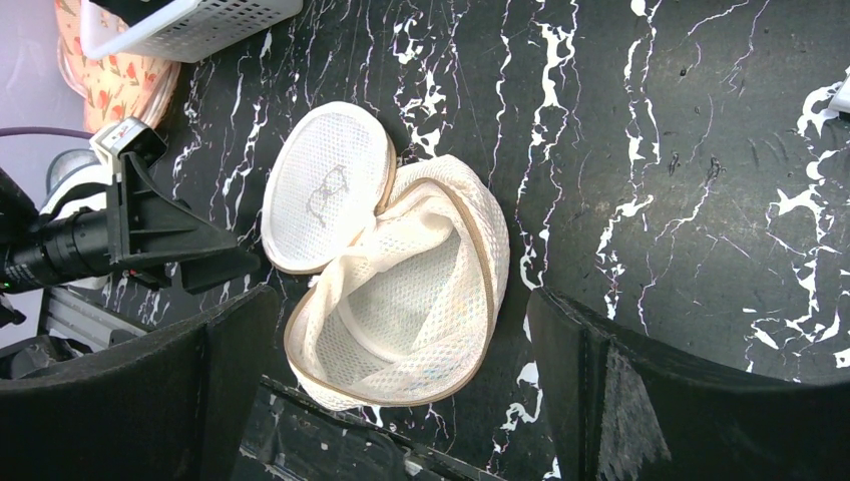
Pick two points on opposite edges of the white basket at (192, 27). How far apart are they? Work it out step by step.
True span ≈ 18.5 cm
Edges: (81, 31), (259, 31)
Span in the image = 259 - 81 = 178 px
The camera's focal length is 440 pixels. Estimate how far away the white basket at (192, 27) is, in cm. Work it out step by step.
Distance from the camera = focal length × true span / span in the image = 440 × 18.5 / 178 = 45.7 cm
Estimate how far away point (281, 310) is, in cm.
42.4
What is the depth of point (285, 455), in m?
0.412
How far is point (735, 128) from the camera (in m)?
0.251
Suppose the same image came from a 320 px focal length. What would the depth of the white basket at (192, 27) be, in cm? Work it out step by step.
Distance from the camera = focal length × true span / span in the image = 320 × 18.5 / 178 = 33.3 cm
